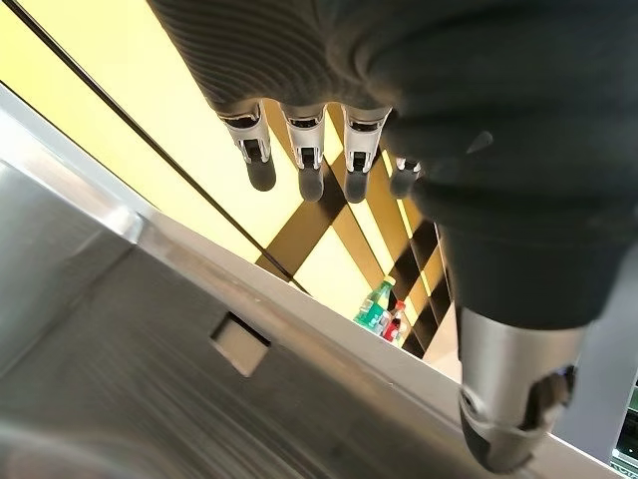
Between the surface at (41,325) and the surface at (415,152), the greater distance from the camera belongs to the surface at (41,325).
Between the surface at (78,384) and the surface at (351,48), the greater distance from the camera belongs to the surface at (78,384).
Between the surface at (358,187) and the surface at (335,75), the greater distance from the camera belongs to the surface at (358,187).
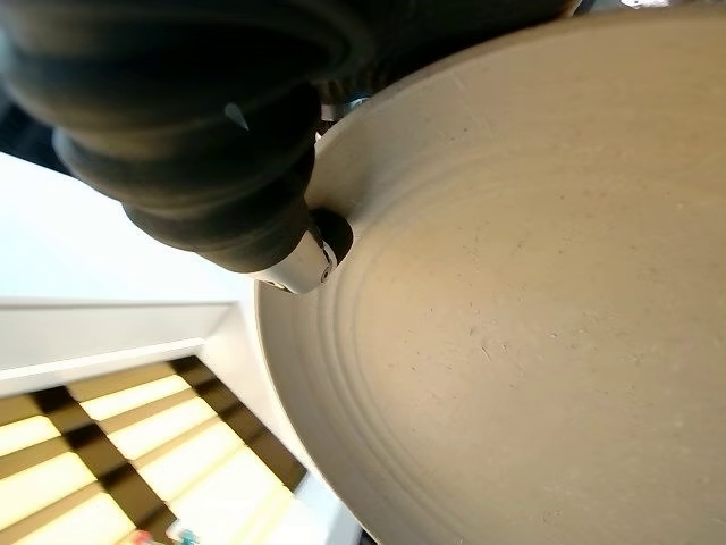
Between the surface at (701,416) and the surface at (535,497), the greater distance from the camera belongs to the surface at (535,497).
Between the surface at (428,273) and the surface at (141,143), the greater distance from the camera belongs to the surface at (428,273).
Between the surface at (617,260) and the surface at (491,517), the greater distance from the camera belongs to the surface at (491,517).
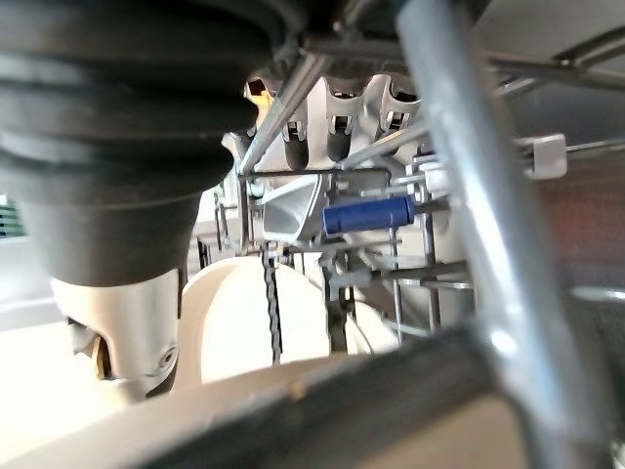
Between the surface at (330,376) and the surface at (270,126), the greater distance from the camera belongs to the surface at (270,126).
